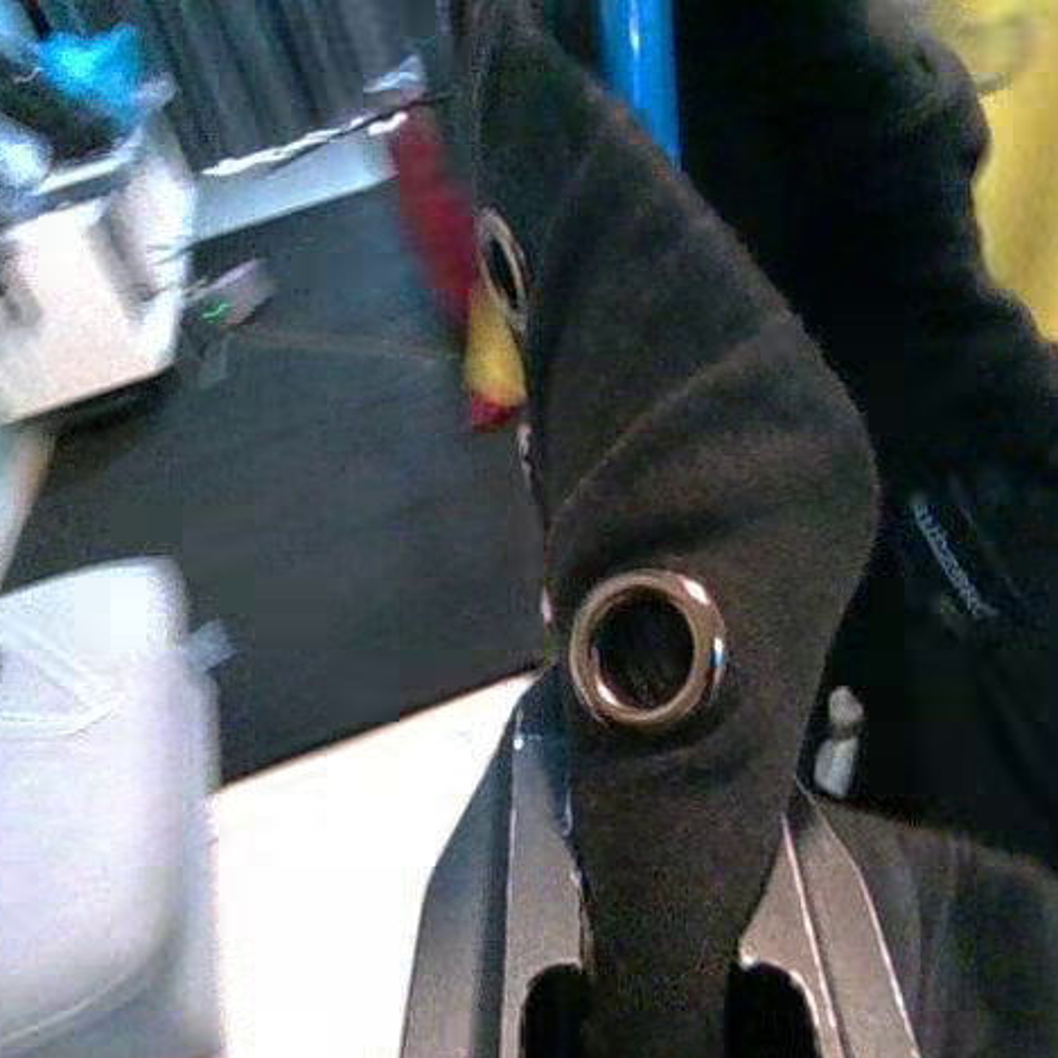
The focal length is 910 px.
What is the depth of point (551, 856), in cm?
7.1
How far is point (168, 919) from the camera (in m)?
0.612
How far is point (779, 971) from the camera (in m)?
0.064
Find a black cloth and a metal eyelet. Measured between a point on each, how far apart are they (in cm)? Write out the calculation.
Black cloth: pixel (702, 450), depth ≈ 6.8 cm
Metal eyelet: pixel (662, 596), depth ≈ 6.7 cm
Gap across the image ≈ 1.1 cm
Depth gap = 6.8 - 6.7 = 0.1 cm
Total distance = √(gap across the image² + depth gap²) = √(1.1² + 0.1²) = 1.1 cm
